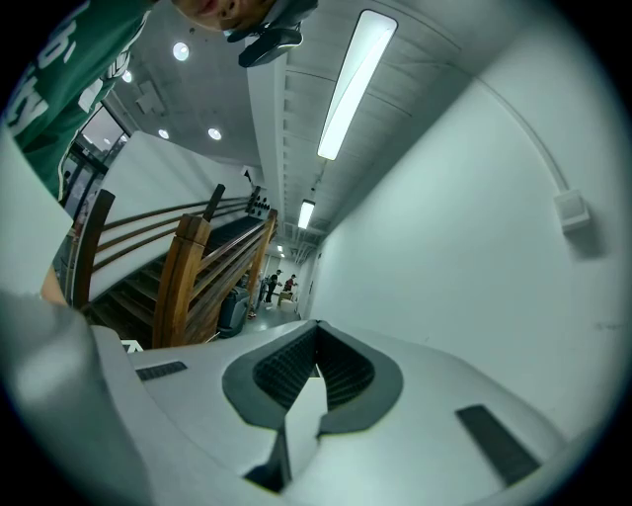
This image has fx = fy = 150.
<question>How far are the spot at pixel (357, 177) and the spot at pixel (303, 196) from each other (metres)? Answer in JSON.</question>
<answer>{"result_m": 1.12}</answer>
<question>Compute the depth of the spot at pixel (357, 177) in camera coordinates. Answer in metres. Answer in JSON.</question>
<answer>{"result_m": 1.84}</answer>
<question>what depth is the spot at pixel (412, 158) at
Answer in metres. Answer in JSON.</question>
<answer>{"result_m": 0.84}</answer>
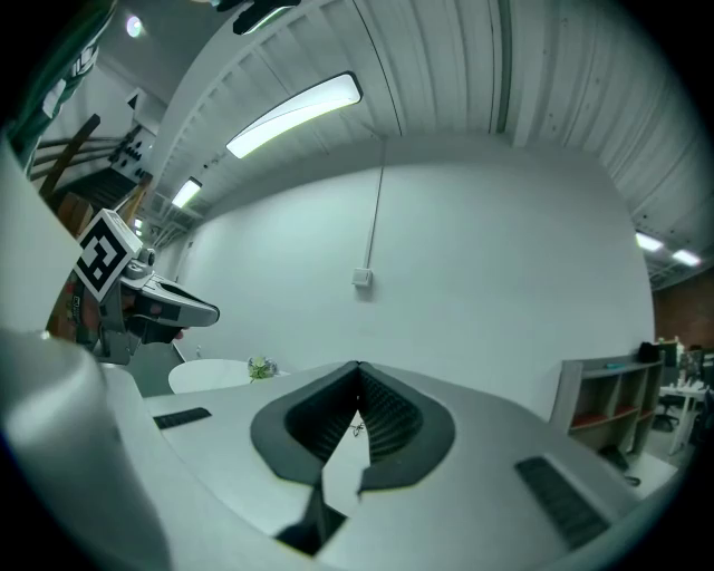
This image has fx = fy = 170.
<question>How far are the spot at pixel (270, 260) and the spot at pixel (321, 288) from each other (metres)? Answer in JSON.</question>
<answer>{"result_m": 0.56}</answer>
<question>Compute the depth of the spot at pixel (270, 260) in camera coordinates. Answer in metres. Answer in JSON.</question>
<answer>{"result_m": 1.19}</answer>
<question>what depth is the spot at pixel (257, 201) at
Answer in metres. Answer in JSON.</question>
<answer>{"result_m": 1.59}</answer>
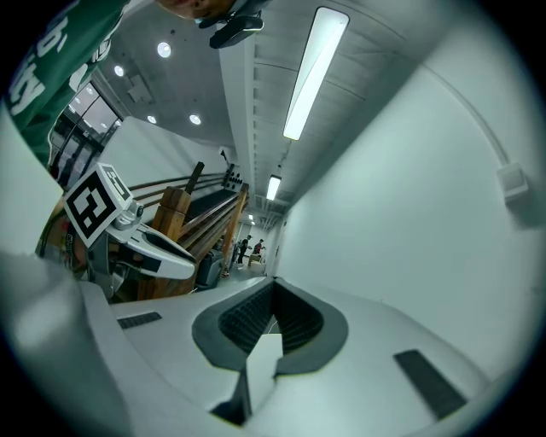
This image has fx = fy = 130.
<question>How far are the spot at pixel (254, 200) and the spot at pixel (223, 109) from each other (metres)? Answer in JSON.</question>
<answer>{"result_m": 2.44}</answer>
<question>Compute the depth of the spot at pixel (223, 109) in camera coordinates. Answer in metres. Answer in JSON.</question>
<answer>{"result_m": 2.05}</answer>
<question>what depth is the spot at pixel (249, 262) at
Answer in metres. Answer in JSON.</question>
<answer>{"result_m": 3.91}</answer>
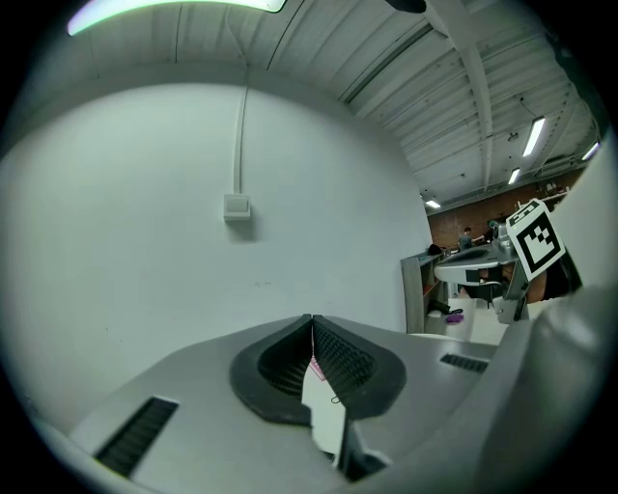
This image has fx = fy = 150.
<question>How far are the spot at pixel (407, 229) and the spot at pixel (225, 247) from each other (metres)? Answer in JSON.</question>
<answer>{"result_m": 1.28}</answer>
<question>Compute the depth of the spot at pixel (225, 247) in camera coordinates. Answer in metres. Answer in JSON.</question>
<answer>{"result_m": 0.43}</answer>
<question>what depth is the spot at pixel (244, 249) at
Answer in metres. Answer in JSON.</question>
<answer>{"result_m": 0.46}</answer>
